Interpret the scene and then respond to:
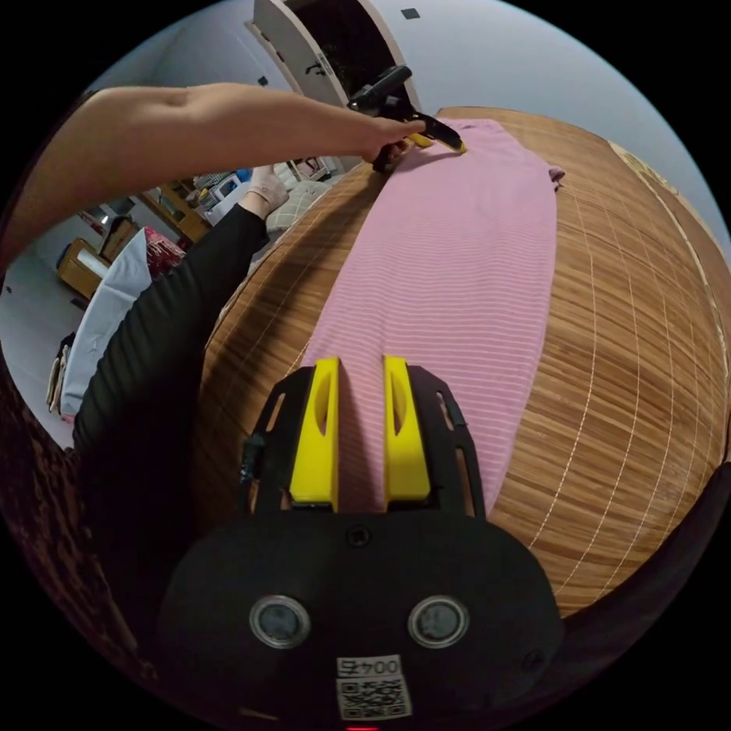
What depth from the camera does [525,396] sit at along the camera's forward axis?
0.135 meters

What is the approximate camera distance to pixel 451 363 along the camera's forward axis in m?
0.156

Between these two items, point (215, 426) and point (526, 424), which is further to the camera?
point (215, 426)

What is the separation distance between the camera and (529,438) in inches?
5.02

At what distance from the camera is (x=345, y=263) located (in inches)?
9.41

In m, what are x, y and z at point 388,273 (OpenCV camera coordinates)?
(0.023, -0.092, 0.208)

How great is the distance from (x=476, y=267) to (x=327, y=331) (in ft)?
0.508

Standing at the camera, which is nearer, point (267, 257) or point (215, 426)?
point (215, 426)

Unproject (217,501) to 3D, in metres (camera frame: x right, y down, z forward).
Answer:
(-0.178, 0.161, 0.196)

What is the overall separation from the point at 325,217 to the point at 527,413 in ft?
1.268

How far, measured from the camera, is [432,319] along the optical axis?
0.571ft

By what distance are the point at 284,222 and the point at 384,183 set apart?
298 millimetres

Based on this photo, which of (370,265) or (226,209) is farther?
(226,209)

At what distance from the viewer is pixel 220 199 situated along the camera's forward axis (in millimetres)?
1395

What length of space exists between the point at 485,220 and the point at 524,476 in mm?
256

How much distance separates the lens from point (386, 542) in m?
0.043

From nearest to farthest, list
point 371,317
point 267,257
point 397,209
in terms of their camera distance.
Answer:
point 371,317, point 397,209, point 267,257

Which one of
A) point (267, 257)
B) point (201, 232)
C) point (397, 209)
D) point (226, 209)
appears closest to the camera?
point (397, 209)

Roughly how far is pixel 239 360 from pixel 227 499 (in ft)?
0.559

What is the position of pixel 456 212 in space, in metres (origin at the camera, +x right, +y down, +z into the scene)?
(0.108, -0.184, 0.213)

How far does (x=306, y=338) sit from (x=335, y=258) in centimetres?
11.8

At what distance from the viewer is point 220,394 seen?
24.8 centimetres

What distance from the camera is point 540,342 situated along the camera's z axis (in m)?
0.144
